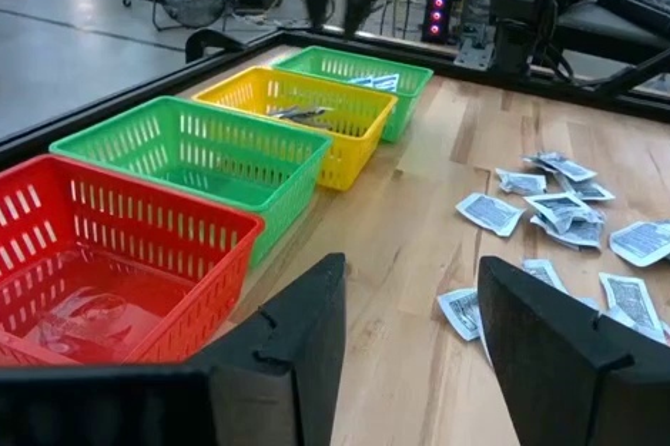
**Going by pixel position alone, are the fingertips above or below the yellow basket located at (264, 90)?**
Below.

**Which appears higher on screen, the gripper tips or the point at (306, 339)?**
The gripper tips.

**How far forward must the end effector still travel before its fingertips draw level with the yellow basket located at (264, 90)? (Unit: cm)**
40 cm.

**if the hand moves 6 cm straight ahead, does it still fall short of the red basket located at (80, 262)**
Yes.

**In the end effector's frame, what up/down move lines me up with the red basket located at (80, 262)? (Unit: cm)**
8 cm down.

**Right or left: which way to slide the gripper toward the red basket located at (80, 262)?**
Left.

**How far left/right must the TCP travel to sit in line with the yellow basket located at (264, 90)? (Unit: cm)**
13 cm left.

